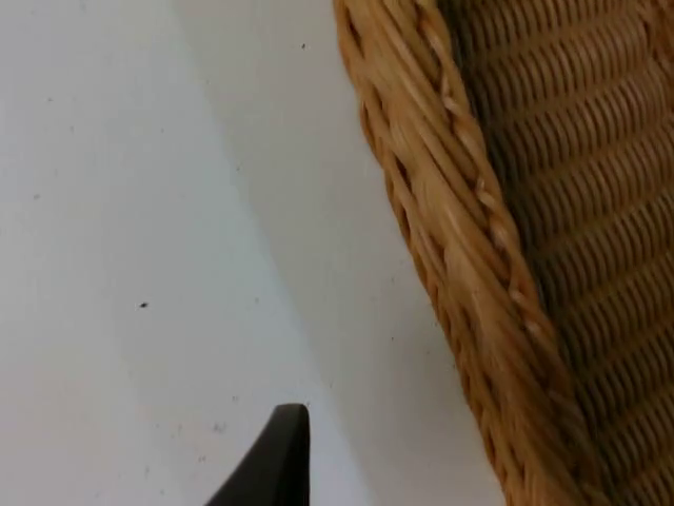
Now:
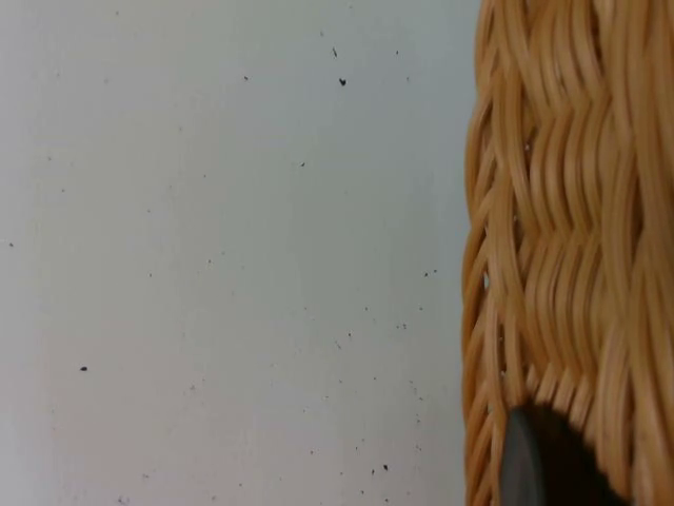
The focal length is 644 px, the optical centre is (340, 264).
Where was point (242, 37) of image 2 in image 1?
out of view
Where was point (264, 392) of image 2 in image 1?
[346, 287]
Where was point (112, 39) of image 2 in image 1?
out of view
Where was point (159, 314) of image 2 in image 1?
[220, 232]
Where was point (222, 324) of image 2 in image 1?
[285, 228]
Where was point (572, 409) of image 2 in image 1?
moved
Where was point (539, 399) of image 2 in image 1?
moved
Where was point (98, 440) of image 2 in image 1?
[198, 369]
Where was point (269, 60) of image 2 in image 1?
out of view
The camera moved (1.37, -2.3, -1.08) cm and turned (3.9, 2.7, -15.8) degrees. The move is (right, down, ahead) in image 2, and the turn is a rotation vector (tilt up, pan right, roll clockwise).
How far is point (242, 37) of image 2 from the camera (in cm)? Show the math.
In image 1: out of view, so can't triangulate
Estimated depth ≈ 21.9 cm
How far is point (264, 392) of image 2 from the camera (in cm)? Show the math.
In image 1: (346, 287)
Lens distortion: small
With the camera's turn undone = (346, 287) rotated by (-3.9, -2.7, 15.8) degrees = (303, 327)
Disparity in y = 327 - 392 = -65 px
Pixels from centre = 327 - 264 = 63 px
Depth = (focal length × move down - pixels from centre × move ahead) / disparity = (644 × (-2.3) - 63 × (-1.08)) / (-65) = (-1481.2 - (-68.04)) / (-65) = -1413.16 / (-65) = 21.7 cm
